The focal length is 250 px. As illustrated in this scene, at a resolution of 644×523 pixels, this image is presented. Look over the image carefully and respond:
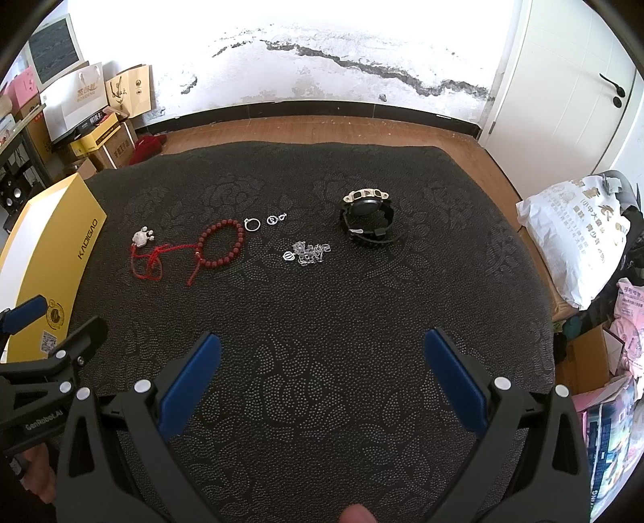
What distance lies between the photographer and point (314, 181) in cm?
34.3

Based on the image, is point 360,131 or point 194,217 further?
point 360,131

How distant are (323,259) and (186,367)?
0.684 ft

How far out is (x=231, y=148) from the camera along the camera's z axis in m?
0.392

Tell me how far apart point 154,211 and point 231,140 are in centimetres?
110.3

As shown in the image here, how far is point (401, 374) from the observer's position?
0.686 feet

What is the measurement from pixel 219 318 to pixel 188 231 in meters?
0.135

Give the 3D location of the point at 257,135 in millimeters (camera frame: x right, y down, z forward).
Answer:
(-369, -717, 1216)

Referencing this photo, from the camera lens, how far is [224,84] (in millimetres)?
1109

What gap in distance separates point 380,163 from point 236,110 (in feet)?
4.464

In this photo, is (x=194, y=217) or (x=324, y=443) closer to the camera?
(x=324, y=443)

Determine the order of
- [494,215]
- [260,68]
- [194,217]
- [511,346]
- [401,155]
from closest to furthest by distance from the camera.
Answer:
[511,346] → [194,217] → [494,215] → [401,155] → [260,68]

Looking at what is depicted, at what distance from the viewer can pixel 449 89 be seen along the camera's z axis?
113.4 centimetres

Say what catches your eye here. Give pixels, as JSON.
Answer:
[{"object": "door", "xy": [584, 81]}, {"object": "white sack", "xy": [572, 233]}]

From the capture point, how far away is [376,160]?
38.2 cm

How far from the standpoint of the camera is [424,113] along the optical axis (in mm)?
1307

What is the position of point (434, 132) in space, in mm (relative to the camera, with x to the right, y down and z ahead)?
(722, -858, 1345)

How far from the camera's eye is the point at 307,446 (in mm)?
171
